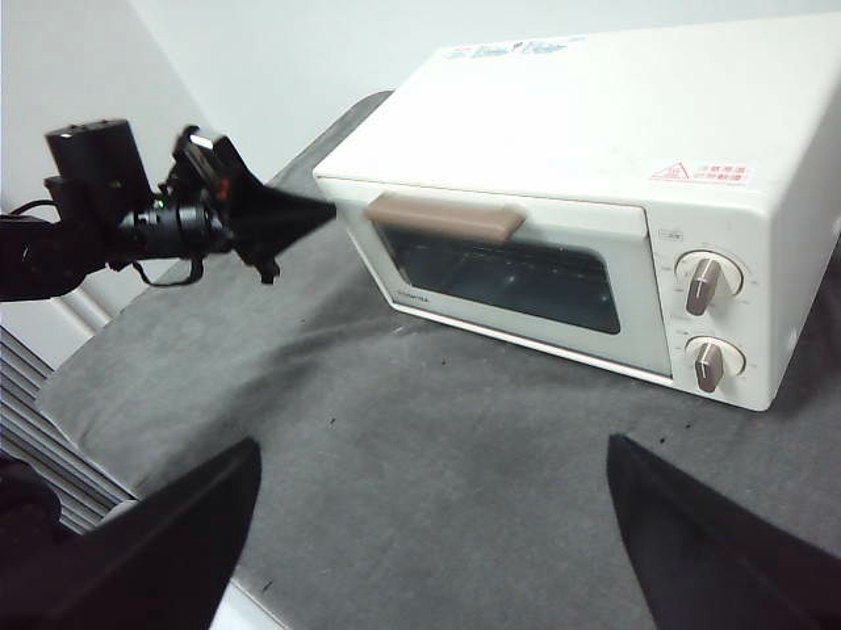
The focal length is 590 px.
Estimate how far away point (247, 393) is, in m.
0.66
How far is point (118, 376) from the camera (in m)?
0.77
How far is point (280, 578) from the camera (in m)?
0.49
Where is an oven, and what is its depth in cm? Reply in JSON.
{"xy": [590, 118], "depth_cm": 41.5}
